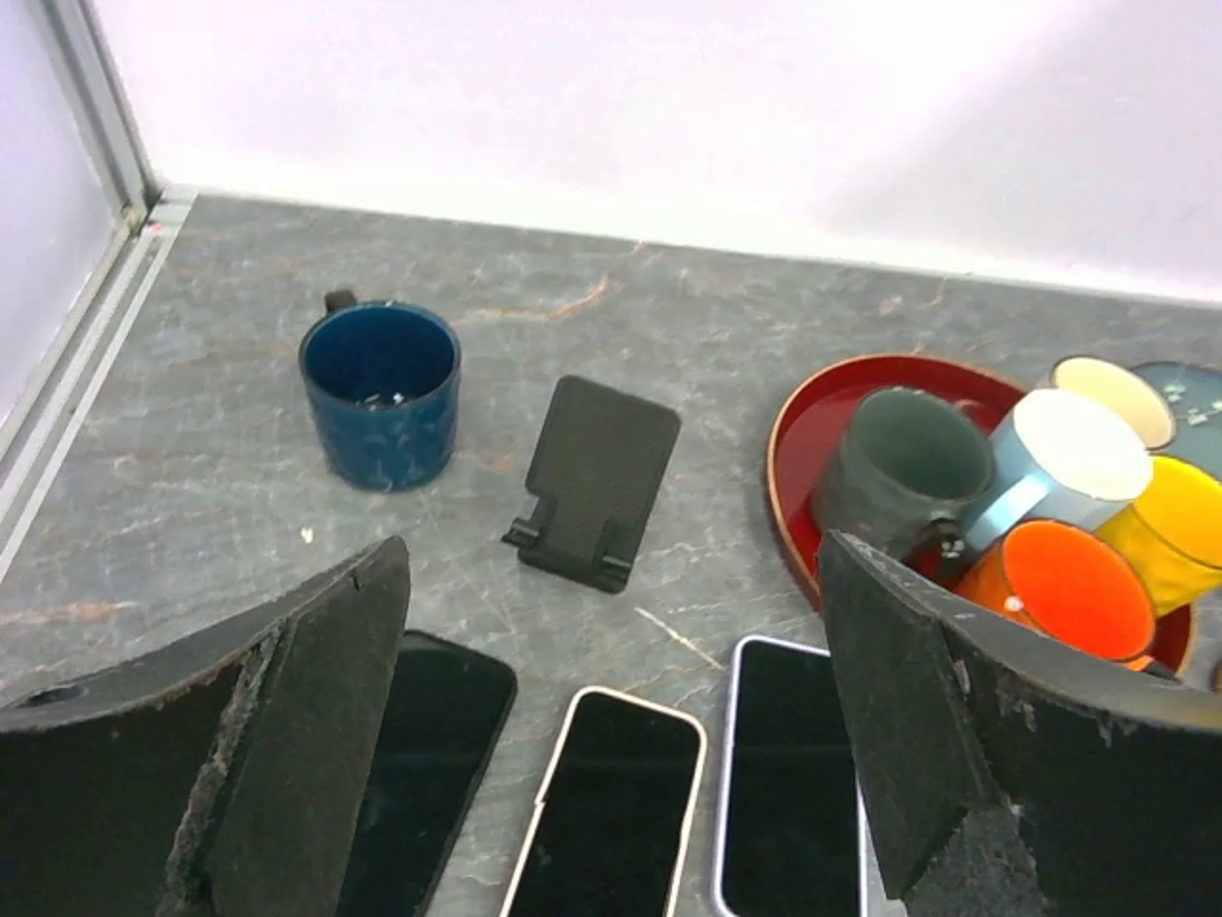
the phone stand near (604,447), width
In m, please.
0.068 m.
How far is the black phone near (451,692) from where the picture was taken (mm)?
392 mm.
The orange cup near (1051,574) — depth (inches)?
16.0 in.
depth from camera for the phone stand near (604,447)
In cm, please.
39.3 cm.
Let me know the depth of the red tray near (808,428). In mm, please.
559 mm.
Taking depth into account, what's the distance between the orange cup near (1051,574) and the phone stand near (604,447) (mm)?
254 mm.
